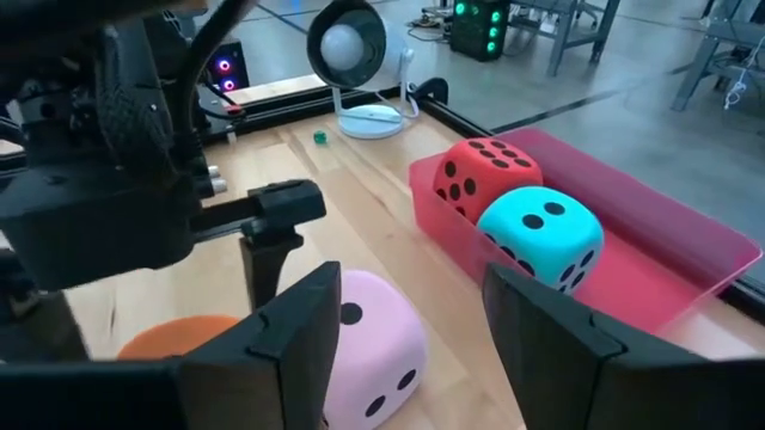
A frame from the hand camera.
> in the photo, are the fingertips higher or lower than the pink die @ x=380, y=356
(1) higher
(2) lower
(1) higher
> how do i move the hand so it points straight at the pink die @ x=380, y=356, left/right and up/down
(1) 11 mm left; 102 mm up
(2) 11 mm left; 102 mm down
(2) 11 mm left; 102 mm down
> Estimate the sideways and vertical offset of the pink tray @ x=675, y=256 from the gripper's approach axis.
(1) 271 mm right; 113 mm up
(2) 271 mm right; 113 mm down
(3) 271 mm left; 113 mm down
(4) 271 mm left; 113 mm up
(2) 271 mm right; 113 mm down
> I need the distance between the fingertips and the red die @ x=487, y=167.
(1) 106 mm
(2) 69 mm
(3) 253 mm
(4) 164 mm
(3) 253 mm
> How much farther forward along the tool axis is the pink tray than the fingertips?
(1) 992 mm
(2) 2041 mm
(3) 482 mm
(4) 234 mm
(4) 234 mm
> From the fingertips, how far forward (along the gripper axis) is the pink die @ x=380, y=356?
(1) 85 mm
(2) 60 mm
(1) 85 mm
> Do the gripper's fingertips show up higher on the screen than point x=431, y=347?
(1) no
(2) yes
(2) yes
